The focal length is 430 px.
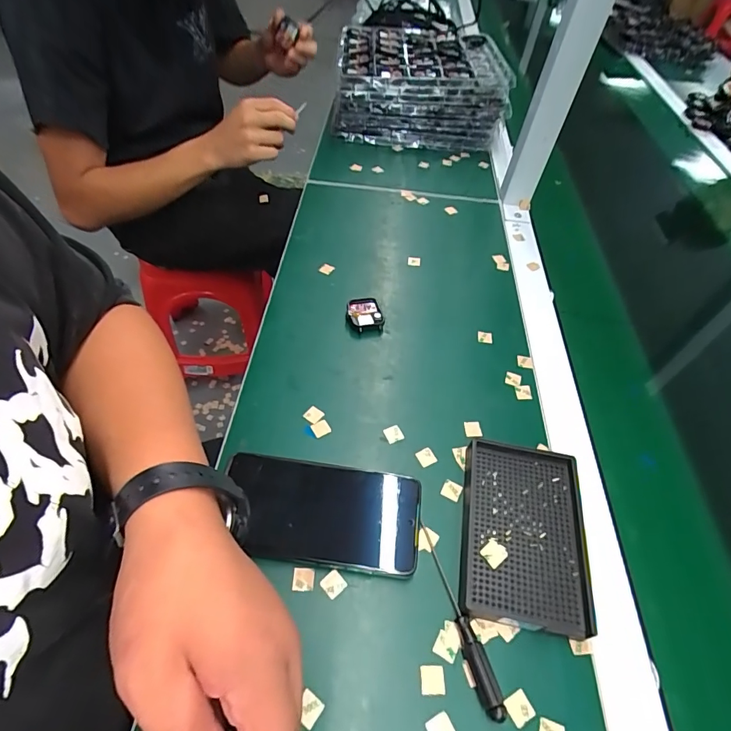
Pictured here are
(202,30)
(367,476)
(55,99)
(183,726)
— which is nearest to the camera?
(183,726)

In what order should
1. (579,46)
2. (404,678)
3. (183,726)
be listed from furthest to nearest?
(579,46)
(404,678)
(183,726)

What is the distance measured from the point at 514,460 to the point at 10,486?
346mm

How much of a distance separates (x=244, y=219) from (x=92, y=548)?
0.717 m

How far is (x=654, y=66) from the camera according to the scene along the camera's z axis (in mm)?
1146

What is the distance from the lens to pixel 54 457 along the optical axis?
0.223 m

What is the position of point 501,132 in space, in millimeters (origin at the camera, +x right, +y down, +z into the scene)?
(236, -404, 749)

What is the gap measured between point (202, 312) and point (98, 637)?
4.220 feet

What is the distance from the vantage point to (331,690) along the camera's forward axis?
0.284 meters

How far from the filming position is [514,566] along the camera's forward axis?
326 millimetres

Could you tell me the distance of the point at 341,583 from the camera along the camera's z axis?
32.2cm

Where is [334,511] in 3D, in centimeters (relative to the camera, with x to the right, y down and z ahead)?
(-2.4, 11.5, 33.8)

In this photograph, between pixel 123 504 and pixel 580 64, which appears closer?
pixel 123 504

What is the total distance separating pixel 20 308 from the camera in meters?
0.231

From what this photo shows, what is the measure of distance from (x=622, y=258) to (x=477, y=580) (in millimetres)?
1600

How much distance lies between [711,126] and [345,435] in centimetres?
106.6

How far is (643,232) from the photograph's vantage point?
148.5 centimetres

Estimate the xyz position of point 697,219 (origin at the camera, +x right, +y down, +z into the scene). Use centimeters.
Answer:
(107.7, -47.3, 140.0)

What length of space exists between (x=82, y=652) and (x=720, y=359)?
109.5 cm

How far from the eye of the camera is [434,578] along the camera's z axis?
33.0 centimetres

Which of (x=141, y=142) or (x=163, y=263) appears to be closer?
(x=141, y=142)

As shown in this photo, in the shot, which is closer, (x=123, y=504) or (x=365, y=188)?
(x=123, y=504)

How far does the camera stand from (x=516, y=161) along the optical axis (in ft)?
2.108
